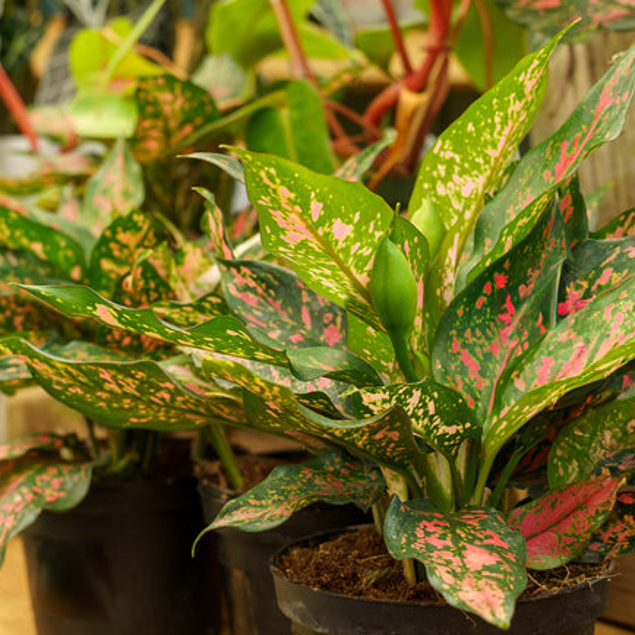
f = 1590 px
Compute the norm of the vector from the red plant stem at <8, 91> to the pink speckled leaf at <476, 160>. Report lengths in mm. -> 617 mm
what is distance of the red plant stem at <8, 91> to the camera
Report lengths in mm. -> 1200 mm
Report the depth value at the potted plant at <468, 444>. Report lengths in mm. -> 718 mm
